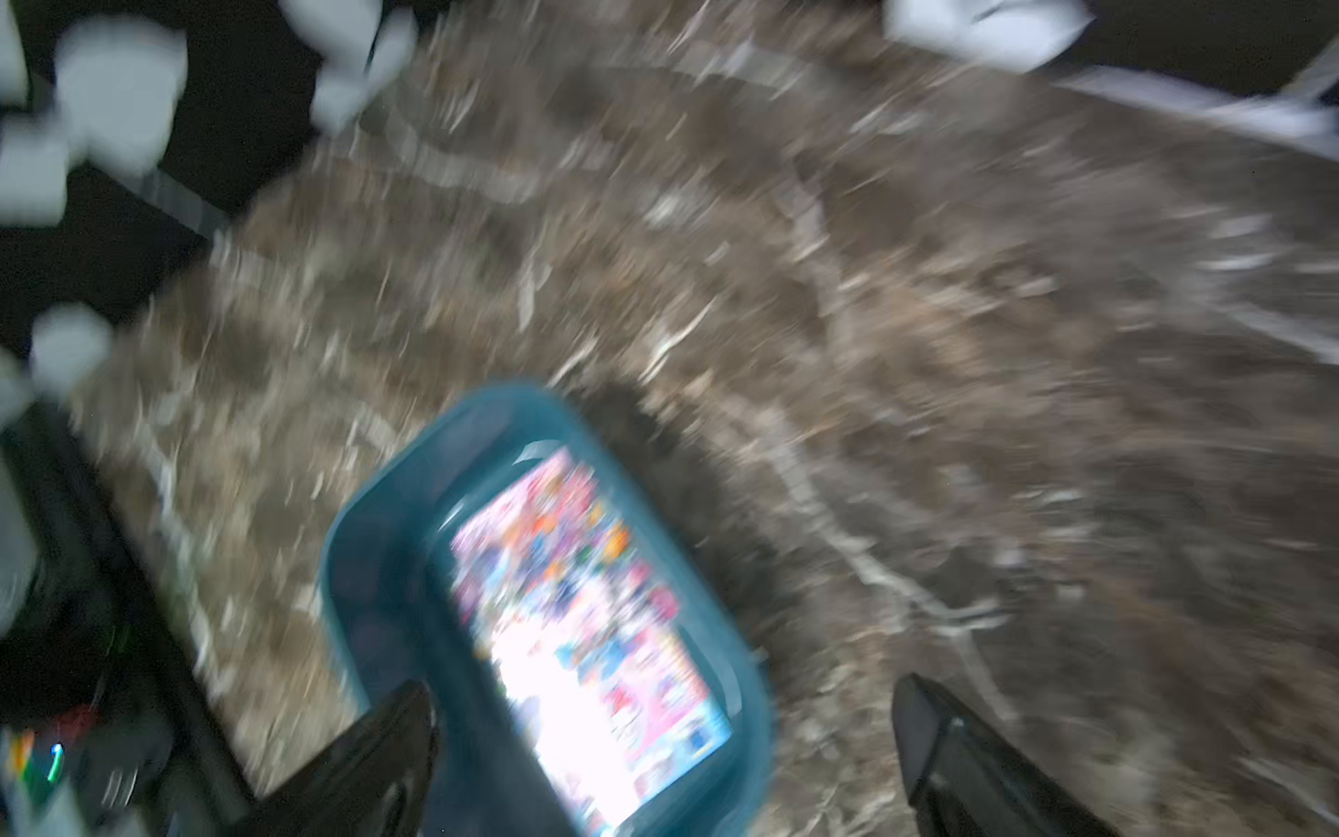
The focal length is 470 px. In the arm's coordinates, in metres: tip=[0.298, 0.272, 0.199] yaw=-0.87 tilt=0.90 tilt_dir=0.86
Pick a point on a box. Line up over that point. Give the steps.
Box: pixel (384, 579)
Spot straight below the gripper: (729, 670)
Error right in the image ≈ -0.207 m
Error up in the image ≈ 0.045 m
Image right, in the arm's axes = (cos(yaw), sin(yaw)) = (cos(-0.87), sin(-0.87)) = (0.645, -0.764)
Image up, in the arm's axes = (-sin(yaw), cos(yaw)) = (0.764, 0.645)
Move = error right × image right + error up × image up = -0.207 × (0.645, -0.764) + 0.045 × (0.764, 0.645) = (-0.099, 0.187) m
Target = tip + move = (0.298, 0.272) + (-0.099, 0.187) = (0.199, 0.459) m
Length of the move = √((-0.099)² + 0.187²) = 0.212 m
Lined up already (within 0.02 m)? 0.212 ≥ 0.02, so no
